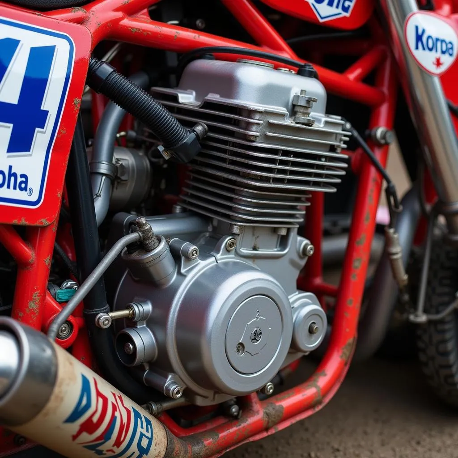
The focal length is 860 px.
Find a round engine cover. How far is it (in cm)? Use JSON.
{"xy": [229, 328], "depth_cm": 103.6}
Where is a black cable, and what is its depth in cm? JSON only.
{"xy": [88, 265], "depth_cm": 101.4}
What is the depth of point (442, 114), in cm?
126.8
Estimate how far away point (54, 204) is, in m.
0.96
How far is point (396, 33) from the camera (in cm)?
125.3
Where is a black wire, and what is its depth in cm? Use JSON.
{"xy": [234, 51], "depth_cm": 111.9}
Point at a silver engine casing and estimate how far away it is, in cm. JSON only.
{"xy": [231, 236], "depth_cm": 109.1}
